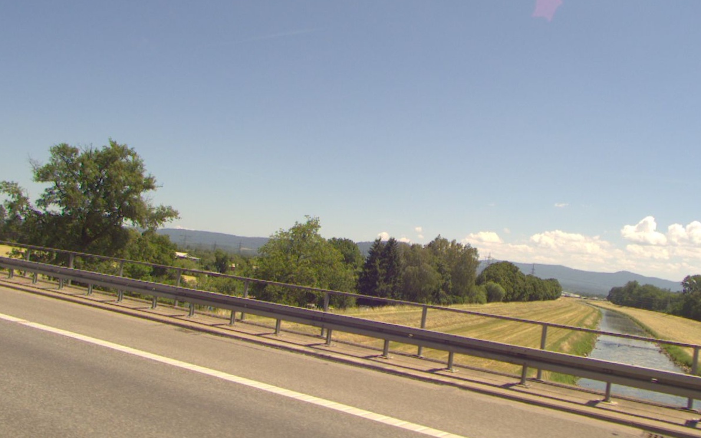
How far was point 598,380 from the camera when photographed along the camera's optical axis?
835cm

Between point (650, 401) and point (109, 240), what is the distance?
6550 cm

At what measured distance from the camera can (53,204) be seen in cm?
6136

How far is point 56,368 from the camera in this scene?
279 inches

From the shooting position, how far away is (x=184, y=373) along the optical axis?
7.74 meters

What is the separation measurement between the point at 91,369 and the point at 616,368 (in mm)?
7218

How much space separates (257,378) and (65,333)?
403cm

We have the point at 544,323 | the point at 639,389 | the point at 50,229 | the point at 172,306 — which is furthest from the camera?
the point at 50,229

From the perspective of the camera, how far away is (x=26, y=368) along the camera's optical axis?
6.90 metres

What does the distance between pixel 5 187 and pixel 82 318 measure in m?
55.3

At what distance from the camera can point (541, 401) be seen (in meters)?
8.37

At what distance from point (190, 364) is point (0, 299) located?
7.99m

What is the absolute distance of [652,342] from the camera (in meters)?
9.07

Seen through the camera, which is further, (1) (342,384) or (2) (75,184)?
(2) (75,184)

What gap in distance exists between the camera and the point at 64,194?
62.8 m

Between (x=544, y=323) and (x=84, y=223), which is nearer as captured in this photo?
(x=544, y=323)

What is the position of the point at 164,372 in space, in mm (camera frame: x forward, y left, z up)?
(7631, 2449, -1954)

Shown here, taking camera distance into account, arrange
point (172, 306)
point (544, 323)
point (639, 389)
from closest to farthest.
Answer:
point (639, 389) → point (544, 323) → point (172, 306)

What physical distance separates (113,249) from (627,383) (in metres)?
58.9

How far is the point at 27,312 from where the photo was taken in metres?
12.3

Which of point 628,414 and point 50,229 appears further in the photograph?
point 50,229

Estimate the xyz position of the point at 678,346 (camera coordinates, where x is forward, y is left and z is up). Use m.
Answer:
(8.87, -5.24, -1.95)

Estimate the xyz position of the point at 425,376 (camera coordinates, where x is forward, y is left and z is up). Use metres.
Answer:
(9.43, -1.26, -2.52)
